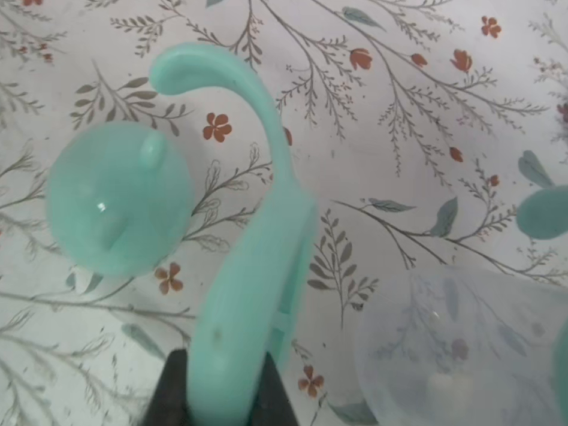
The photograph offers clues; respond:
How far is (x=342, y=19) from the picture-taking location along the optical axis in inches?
10.24

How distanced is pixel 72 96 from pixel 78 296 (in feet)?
0.32

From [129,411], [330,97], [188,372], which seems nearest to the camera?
[188,372]

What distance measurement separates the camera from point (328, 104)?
0.25m

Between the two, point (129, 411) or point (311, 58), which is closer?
point (129, 411)

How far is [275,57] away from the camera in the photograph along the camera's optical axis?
0.24 metres

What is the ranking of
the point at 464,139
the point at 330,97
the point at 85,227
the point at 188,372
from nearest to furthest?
the point at 188,372
the point at 85,227
the point at 330,97
the point at 464,139

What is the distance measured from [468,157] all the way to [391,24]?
0.09m

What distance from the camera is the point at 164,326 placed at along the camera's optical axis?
197mm

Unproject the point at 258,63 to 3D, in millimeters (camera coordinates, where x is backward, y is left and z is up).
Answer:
(-235, 16, 85)

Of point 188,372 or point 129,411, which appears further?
point 129,411

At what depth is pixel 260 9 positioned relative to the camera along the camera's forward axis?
0.793ft

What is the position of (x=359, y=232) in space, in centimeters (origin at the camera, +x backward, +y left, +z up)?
(-23.9, -4.0, -0.8)

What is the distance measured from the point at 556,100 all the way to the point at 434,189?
123mm

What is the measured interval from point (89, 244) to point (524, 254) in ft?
0.81

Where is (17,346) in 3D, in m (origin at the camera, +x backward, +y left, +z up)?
(-0.174, 0.120, -0.056)

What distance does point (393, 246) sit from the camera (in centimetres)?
24.5

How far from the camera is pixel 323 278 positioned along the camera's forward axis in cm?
22.8

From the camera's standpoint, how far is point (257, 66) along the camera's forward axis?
9.24 inches

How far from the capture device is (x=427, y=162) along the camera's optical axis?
26.2 cm

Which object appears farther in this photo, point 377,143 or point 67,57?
point 377,143

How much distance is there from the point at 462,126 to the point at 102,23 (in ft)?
0.76

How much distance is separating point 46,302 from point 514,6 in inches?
14.12
